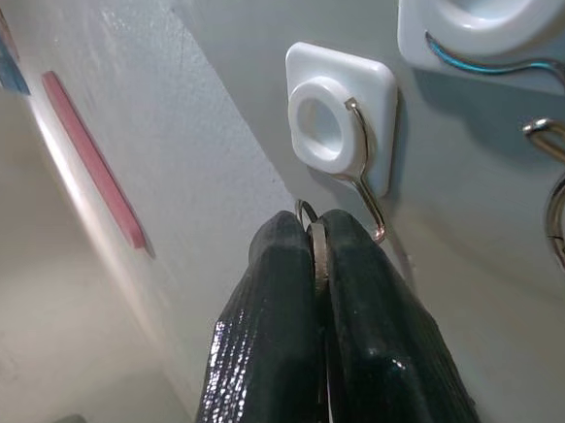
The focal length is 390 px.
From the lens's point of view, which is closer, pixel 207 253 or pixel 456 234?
pixel 456 234

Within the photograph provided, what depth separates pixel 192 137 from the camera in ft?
0.754

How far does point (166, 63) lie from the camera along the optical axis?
0.702 feet

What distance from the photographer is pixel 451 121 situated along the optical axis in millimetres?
85

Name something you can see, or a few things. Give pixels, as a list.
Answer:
- key ring (308, 212)

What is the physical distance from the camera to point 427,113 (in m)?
0.090

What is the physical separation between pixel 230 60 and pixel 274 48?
35mm

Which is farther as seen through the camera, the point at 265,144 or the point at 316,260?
the point at 265,144

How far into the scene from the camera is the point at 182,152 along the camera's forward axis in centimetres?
25.8

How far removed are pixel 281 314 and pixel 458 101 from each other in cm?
5.7

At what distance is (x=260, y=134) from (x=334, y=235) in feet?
0.294

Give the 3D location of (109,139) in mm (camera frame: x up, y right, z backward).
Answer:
(81, -193, -438)

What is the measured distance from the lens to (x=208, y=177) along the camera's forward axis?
0.784ft

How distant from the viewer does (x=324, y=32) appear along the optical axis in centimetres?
10.5

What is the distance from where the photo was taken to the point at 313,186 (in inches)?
5.76

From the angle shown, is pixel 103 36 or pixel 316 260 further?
pixel 103 36

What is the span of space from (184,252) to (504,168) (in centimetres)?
34.3

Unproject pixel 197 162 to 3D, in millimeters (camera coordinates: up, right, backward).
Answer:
(30, -52, -243)
